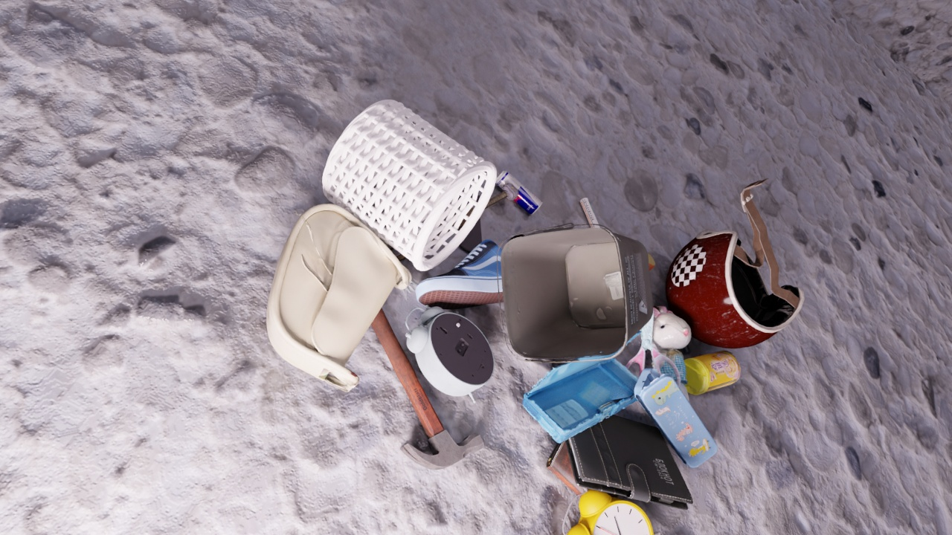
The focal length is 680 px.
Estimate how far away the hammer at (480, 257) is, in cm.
114.8
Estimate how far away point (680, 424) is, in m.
1.102
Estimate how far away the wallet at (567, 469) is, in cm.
106.5
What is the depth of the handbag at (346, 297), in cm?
93.1
